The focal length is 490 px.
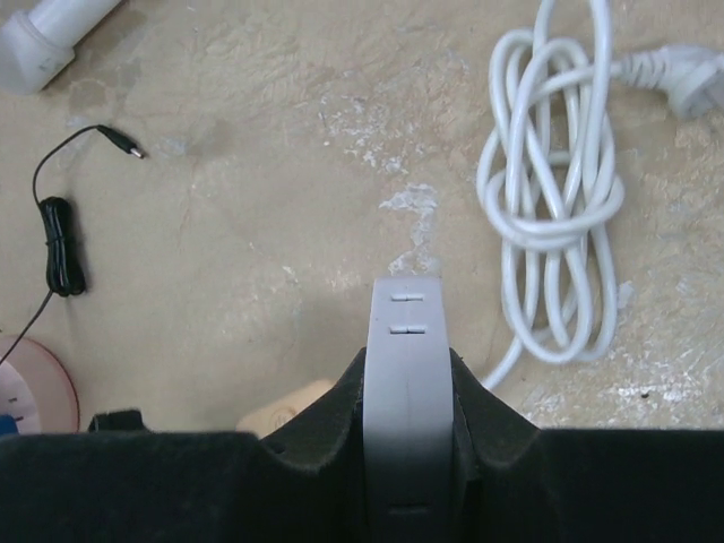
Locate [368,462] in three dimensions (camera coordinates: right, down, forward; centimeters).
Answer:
(0.1, 3.5, 9.0)

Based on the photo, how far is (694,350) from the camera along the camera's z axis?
239 mm

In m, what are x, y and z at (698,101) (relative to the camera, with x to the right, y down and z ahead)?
(0.165, -0.084, 0.224)

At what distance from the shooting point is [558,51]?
22.6 cm

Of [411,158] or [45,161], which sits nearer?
[411,158]

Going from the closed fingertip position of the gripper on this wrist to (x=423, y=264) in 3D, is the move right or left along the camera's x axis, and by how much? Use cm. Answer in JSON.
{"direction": "right", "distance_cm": 2.1}

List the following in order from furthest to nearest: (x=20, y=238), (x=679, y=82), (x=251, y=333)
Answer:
(x=20, y=238) → (x=251, y=333) → (x=679, y=82)

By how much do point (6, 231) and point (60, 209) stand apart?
0.190 ft

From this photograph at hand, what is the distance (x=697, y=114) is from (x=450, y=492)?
0.784ft

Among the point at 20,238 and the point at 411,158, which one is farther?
the point at 20,238

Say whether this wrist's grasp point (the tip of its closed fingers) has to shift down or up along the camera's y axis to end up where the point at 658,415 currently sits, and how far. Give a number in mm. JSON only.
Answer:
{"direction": "down", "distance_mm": 49}

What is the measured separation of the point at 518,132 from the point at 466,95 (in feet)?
0.171

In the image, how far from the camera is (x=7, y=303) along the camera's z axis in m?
0.371

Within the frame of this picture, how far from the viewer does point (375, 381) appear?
0.098 metres

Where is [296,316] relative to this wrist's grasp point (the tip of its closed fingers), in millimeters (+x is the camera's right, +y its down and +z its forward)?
(-53, -1, 158)

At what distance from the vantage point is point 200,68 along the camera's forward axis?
0.313 meters

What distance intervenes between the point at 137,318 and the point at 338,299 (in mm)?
141

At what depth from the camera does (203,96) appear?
314 millimetres

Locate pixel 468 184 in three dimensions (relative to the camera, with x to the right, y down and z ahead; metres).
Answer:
(0.060, -0.048, 0.268)

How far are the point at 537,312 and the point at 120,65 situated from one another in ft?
0.987

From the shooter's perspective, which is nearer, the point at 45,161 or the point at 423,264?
the point at 423,264

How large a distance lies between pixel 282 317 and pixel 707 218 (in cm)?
24.4

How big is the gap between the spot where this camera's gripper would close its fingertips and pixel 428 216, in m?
0.144

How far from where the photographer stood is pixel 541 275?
25.9cm

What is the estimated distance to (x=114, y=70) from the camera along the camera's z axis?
1.086 feet

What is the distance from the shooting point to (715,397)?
23.7 cm

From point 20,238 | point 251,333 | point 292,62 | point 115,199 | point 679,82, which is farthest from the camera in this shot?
point 20,238
